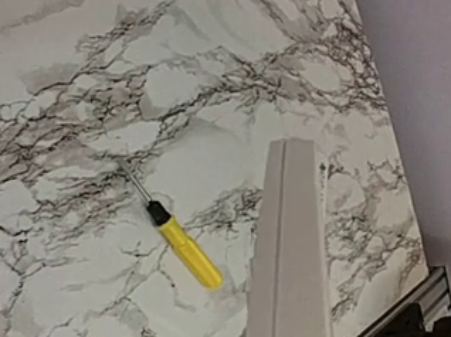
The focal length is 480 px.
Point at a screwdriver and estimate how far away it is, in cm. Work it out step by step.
Position in the image: (183, 245)
Edges: (119, 164), (217, 287)
Apparent span = √((217 - 119)² + (287 - 164)²) = 157 px
True span ≈ 14.2 cm
Depth = focal length · true span / apparent span = 480 · 14.2 / 157 = 43.4 cm
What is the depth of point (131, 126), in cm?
41.2
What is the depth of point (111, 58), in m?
0.410
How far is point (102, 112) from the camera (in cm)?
39.3
